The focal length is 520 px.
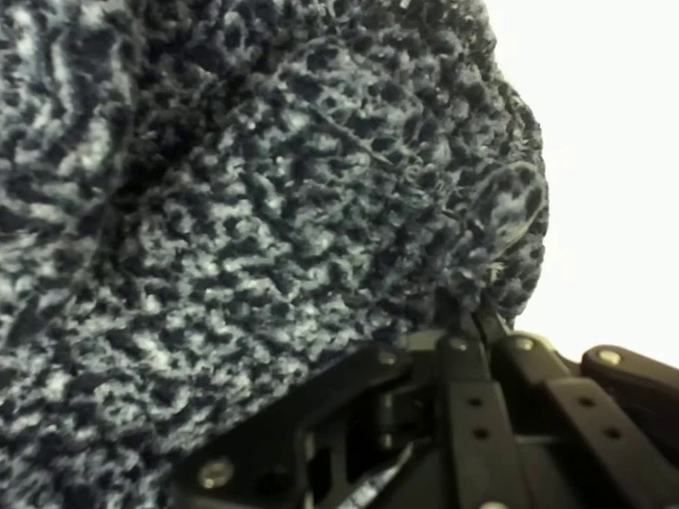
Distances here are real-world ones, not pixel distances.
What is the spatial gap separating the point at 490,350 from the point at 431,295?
0.143ft

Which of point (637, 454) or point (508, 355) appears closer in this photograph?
point (637, 454)

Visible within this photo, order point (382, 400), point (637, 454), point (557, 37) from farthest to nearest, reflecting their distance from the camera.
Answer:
point (557, 37)
point (382, 400)
point (637, 454)

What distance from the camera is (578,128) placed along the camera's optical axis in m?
0.27

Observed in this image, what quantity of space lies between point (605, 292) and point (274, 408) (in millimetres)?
251

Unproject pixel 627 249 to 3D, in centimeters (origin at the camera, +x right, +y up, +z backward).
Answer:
(16.3, 0.3, -28.7)

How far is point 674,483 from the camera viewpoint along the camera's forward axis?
0.07m

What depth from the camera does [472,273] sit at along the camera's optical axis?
159 mm

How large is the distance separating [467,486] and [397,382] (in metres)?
0.04

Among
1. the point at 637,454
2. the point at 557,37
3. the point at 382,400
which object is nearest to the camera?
the point at 637,454

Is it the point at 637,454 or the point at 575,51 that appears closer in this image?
the point at 637,454

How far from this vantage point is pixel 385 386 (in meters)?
0.11

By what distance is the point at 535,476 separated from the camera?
8.4 centimetres

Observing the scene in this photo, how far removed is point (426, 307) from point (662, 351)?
215 millimetres

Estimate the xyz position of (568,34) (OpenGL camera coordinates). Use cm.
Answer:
(11.8, 11.3, -26.2)

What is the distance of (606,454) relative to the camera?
0.260 ft

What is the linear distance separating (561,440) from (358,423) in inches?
1.84

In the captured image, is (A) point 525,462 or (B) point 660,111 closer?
(A) point 525,462

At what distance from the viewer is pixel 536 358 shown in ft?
0.38

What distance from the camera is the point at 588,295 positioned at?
0.951ft

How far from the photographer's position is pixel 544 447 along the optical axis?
3.57 inches

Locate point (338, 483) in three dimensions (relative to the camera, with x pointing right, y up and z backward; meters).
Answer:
(0.000, -0.047, -0.107)
